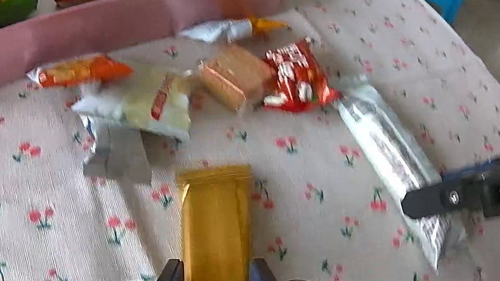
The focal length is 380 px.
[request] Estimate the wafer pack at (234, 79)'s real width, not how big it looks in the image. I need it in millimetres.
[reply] Just about 42 mm.
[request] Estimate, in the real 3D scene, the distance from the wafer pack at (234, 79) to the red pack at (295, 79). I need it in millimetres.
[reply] About 38 mm, straight-line.
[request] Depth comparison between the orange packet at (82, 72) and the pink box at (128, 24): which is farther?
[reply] The pink box is further.
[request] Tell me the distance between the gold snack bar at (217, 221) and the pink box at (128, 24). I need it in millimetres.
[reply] About 153 mm.
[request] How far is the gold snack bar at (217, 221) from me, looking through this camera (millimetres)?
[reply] The camera is 170 mm from the gold snack bar at (217, 221).
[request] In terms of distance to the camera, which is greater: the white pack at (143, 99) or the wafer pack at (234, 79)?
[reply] The wafer pack is deeper.
